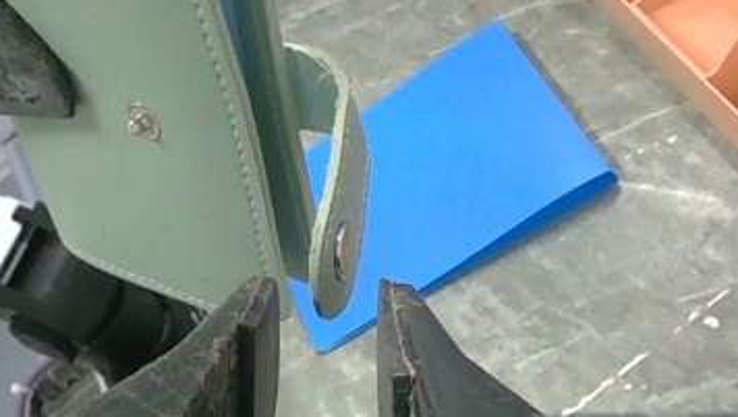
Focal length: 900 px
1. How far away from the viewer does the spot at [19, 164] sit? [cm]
approximately 82.6 cm
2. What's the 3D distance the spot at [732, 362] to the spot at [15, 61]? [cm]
approximately 43.6 cm
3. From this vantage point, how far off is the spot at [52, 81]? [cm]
approximately 18.4 cm
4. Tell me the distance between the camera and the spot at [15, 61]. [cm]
approximately 18.5 cm
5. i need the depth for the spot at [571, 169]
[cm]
approximately 57.7 cm
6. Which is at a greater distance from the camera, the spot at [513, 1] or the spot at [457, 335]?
the spot at [513, 1]
